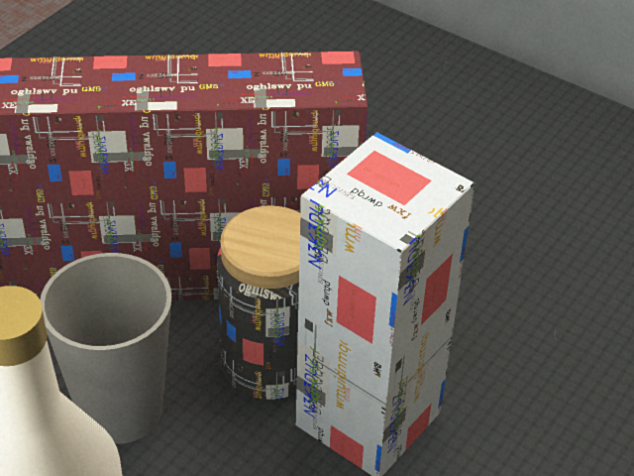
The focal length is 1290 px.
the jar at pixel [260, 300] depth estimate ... 811mm
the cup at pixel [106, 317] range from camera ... 858mm
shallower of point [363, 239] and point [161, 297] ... Point [363, 239]
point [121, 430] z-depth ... 846mm
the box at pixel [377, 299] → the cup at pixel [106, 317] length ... 217mm
